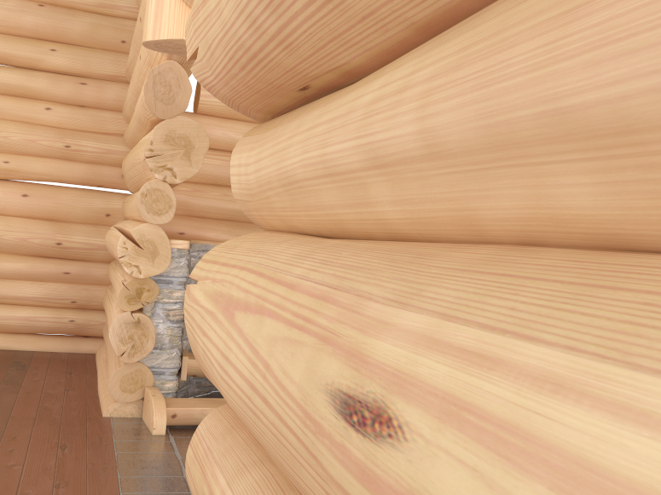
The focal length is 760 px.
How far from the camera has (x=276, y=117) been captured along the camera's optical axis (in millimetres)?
2160

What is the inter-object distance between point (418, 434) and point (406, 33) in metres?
0.77

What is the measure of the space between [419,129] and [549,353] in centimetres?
47

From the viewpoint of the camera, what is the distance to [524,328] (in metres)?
0.59

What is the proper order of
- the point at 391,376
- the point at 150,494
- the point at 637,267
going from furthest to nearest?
the point at 150,494 → the point at 391,376 → the point at 637,267

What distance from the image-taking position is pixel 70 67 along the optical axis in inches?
347

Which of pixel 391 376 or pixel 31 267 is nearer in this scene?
pixel 391 376

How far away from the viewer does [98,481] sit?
4.64 meters

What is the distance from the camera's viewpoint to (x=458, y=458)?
55 centimetres

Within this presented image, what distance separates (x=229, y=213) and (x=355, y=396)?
275 inches

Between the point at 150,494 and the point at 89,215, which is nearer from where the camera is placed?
the point at 150,494

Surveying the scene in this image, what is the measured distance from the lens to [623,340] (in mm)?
488

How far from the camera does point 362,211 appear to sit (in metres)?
1.23

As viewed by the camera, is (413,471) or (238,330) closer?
(413,471)

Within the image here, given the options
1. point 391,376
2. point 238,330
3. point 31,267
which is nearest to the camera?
point 391,376

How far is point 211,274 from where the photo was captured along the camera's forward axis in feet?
5.72

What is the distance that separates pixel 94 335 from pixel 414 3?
28.4ft

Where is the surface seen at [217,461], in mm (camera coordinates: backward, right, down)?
(-1677, -251, 477)

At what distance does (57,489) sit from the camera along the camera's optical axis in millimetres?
4441

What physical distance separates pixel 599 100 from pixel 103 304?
8709mm

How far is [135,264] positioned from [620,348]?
19.5 ft

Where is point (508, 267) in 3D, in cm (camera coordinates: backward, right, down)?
(-72, 17, 2)

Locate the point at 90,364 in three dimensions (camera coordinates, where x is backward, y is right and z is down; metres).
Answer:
(-8.39, -2.67, 1.30)
